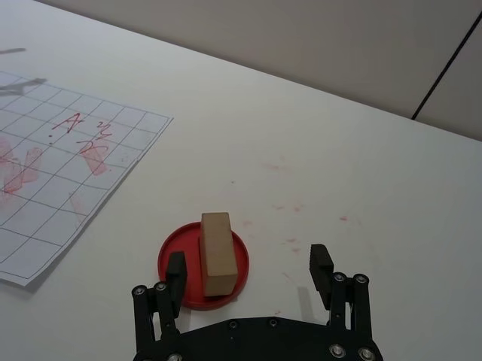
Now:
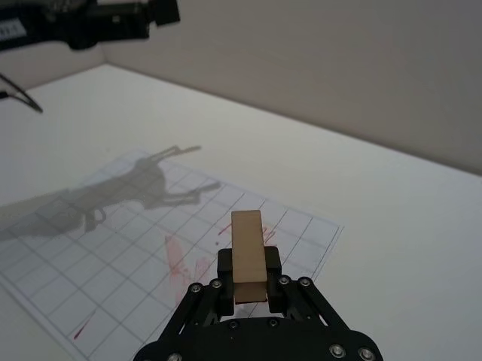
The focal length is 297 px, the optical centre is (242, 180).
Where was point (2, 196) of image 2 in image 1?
out of view
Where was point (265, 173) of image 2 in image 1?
[104, 80]
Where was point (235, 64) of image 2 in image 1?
out of view
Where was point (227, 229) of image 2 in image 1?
[61, 124]
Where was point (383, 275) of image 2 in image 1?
[200, 147]
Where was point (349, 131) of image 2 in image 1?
[187, 48]
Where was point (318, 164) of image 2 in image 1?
[157, 73]
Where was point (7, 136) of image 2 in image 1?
out of view
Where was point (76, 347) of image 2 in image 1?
out of view
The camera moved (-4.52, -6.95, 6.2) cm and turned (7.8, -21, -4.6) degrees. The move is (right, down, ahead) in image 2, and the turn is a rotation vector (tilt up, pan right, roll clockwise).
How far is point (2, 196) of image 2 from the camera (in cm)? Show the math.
In image 1: out of view, so can't triangulate
Estimated depth ~ 33.4 cm
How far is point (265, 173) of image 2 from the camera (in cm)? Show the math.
In image 1: (104, 80)
Lens distortion: small
Without the rotation = (104, 80) rotated by (-7.8, 21, 4.6) degrees = (230, 125)
Disparity in y = 125 - 173 = -48 px
Pixels from centre = 125 - 180 = -55 px
Depth = (focal length * move down - pixels from centre * move ahead) / disparity = (297 * (-6.95) - (-55) * 6.2) / (-48) = (-2064.15 - (-341)) / (-48) = -1723.15 / (-48) = 35.9 cm
